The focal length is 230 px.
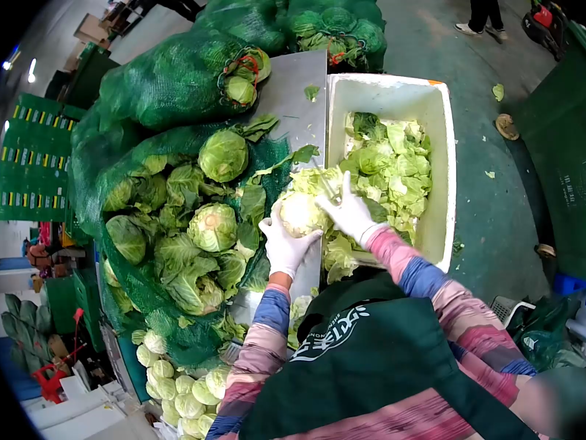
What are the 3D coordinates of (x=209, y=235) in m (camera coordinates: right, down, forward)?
(-0.218, 0.039, 0.559)

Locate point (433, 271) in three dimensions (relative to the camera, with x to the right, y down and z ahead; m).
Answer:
(0.233, 0.086, 0.315)

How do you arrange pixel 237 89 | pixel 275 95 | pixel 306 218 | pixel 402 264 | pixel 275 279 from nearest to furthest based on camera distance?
pixel 402 264, pixel 275 279, pixel 306 218, pixel 237 89, pixel 275 95

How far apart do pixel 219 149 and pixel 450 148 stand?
68.3 cm

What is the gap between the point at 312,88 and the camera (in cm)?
60.7

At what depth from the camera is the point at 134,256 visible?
47.7cm

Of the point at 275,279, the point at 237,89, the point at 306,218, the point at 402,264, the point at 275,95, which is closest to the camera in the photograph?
the point at 402,264

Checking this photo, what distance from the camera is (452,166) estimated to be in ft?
1.810

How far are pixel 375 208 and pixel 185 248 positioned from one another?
629 mm

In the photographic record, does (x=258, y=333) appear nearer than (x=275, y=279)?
Yes

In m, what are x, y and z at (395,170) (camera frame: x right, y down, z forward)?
(0.396, -0.195, 0.796)

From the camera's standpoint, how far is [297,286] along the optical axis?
60.8cm

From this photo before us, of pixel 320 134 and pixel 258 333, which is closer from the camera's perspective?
pixel 258 333

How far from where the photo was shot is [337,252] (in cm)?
64.8

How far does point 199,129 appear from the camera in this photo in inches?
23.08

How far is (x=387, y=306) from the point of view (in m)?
0.259

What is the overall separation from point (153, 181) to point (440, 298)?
2.455ft

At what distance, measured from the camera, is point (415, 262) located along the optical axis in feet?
1.089

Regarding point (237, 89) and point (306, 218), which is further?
point (237, 89)

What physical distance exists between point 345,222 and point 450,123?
54.1 cm

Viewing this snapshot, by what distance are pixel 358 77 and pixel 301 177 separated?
1.549ft

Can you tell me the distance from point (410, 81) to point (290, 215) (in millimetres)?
648

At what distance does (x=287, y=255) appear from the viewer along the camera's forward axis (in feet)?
1.455
